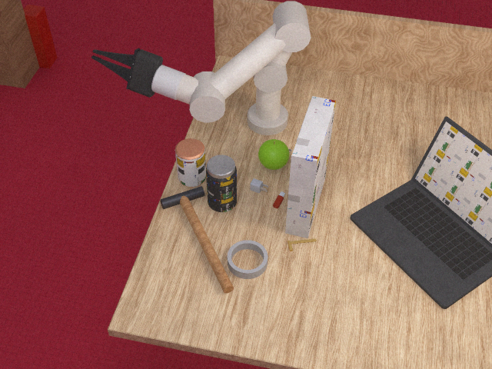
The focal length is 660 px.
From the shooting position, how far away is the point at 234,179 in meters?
1.56

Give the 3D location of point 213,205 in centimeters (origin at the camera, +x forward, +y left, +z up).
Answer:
(162.0, 8.1, -5.2)

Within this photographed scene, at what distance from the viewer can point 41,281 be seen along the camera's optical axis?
2.27 meters

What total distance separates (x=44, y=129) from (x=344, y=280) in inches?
68.14

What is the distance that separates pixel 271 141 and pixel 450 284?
0.56 meters

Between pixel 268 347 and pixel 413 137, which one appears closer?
pixel 268 347

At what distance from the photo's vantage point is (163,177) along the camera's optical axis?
8.512 feet

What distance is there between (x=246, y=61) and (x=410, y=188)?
1.732 feet

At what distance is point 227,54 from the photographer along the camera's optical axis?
2.05m

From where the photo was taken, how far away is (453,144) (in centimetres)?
157.9

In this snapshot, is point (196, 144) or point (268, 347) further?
point (196, 144)

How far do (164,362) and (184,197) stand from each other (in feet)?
2.27

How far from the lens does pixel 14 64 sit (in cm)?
285.5

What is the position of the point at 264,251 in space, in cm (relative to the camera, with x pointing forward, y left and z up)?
(152.6, -4.4, -15.7)

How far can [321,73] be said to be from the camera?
200.6 centimetres

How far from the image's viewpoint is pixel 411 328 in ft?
4.66

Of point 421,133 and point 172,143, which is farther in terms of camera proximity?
point 172,143

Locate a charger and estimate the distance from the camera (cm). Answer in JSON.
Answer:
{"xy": [257, 186], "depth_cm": 165.9}
